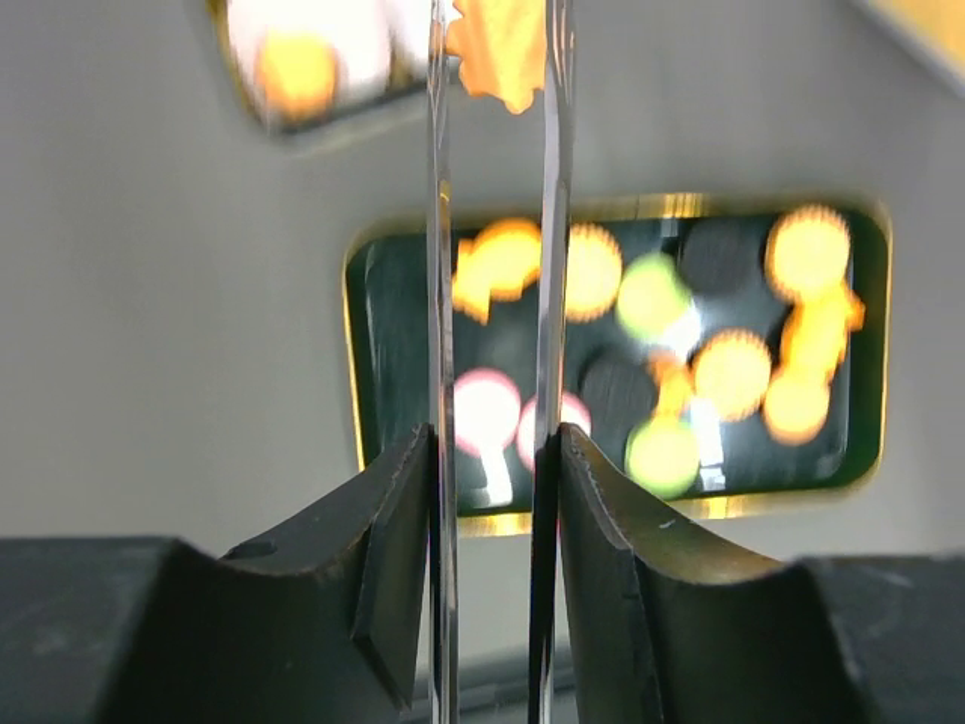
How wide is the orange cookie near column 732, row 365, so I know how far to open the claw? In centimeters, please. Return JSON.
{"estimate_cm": 4.7}
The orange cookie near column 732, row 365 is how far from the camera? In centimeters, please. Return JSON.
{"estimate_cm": 35.1}
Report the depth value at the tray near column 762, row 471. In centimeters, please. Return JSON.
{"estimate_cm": 37.4}
